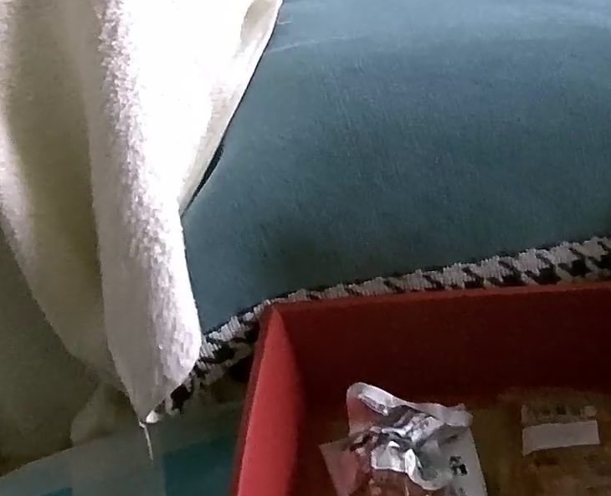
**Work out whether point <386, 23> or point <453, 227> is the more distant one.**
point <386, 23>

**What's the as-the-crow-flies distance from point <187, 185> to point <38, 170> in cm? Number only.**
6.7

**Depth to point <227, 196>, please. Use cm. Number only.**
27.1

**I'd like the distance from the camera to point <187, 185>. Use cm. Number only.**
26.9

